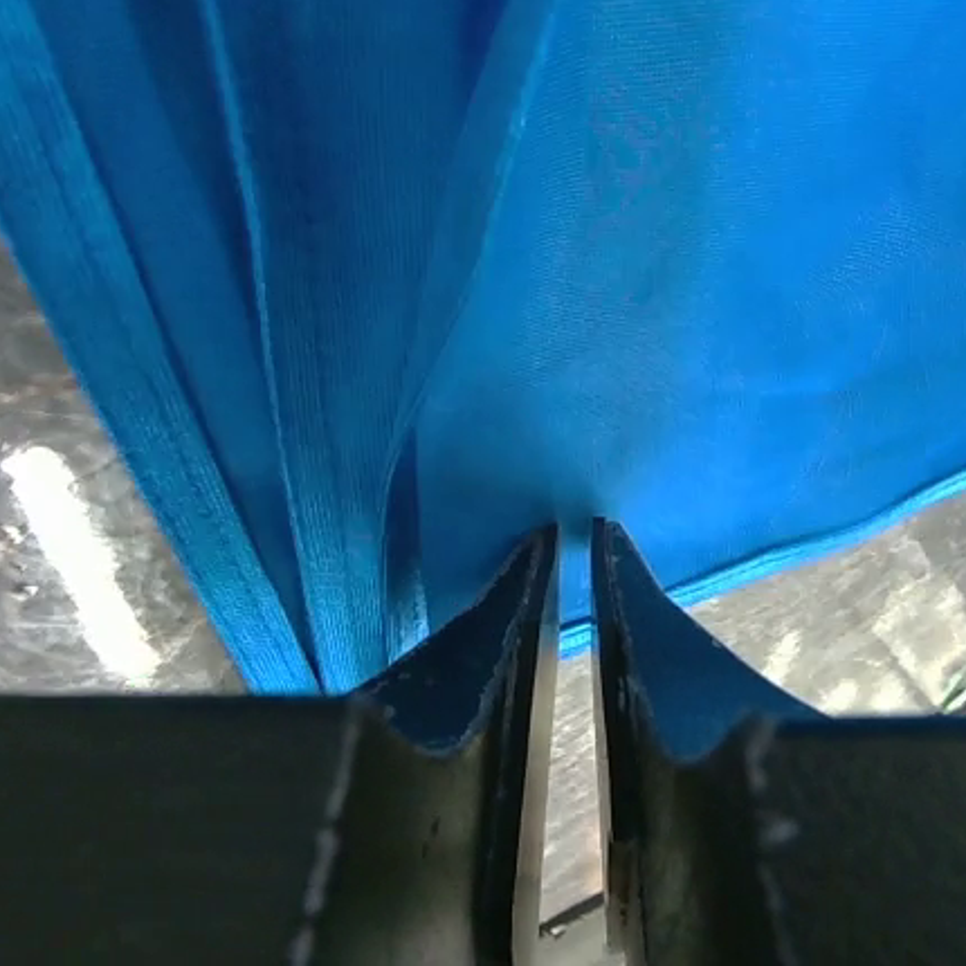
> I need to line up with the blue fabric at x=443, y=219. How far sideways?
left: 1.4 centimetres
